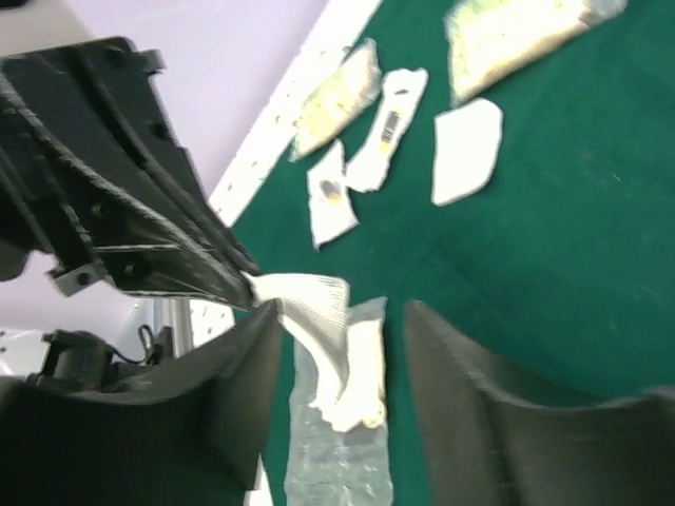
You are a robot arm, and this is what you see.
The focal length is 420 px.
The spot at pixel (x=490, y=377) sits 7.9 cm from the camera.
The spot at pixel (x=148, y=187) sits 15.5 cm from the camera.
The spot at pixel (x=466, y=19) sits 29.4 cm from the camera.
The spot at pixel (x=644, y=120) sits 19.9 cm from the camera.
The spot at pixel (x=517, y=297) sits 21.8 cm from the camera.
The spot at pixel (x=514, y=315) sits 21.6 cm from the camera.
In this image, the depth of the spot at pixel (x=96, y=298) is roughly 76.0 cm.
